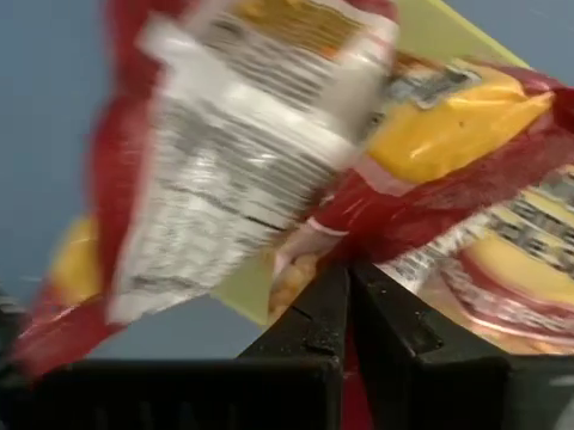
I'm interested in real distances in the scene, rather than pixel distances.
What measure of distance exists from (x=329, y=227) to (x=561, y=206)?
76 mm

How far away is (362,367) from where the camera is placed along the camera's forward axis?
0.088 m

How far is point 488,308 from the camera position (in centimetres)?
11.6

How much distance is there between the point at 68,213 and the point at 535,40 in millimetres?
251

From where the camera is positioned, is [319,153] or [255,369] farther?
[319,153]

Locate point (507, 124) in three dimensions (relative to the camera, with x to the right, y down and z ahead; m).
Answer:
(0.058, -0.024, 0.098)

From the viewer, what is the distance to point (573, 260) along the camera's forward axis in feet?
0.375

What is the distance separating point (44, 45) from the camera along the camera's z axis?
203 mm

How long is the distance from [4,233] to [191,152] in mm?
189

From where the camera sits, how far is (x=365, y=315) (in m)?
0.083

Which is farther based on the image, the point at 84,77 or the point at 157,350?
the point at 157,350

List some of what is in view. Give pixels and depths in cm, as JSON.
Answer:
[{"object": "red-and-yellow noodle packet", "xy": [260, 155], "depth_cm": 10.4}]

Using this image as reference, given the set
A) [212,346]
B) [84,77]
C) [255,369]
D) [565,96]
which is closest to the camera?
[255,369]

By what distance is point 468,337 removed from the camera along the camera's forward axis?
62 millimetres

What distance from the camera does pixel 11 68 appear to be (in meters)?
0.209

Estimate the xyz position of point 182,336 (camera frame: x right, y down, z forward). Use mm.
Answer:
(-60, 70, 229)

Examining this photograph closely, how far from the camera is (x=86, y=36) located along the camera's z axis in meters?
0.199
